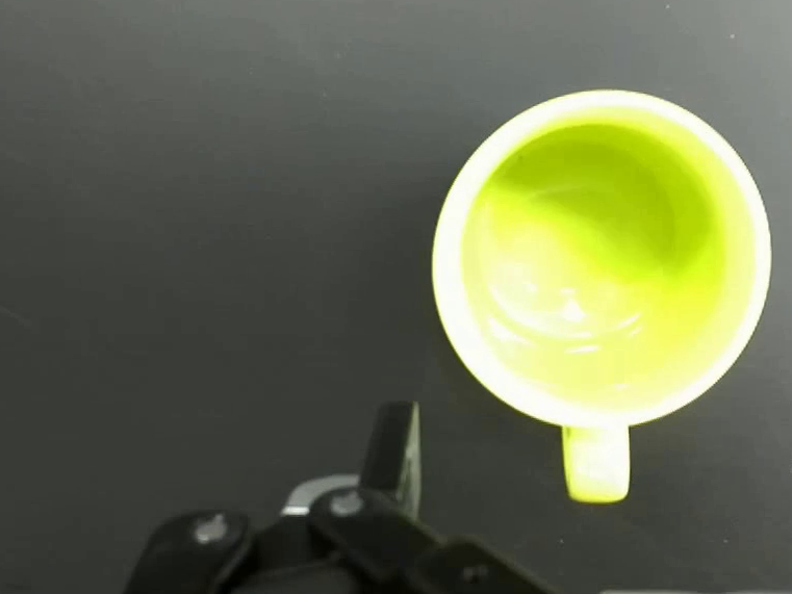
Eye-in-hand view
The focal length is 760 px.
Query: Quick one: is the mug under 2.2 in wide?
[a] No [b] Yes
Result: a
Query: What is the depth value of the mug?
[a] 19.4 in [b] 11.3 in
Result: b
